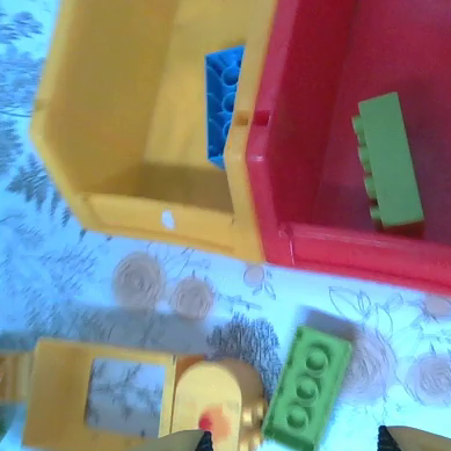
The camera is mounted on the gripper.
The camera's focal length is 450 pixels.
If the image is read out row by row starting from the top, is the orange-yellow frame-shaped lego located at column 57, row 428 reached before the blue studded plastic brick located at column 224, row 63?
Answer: no
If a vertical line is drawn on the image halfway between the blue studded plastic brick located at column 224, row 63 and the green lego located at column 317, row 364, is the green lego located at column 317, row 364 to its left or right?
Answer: right
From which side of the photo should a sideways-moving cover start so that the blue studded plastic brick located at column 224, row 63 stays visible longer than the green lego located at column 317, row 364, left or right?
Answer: right
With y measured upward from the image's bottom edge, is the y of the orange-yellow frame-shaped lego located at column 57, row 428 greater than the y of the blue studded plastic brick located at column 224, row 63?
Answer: no
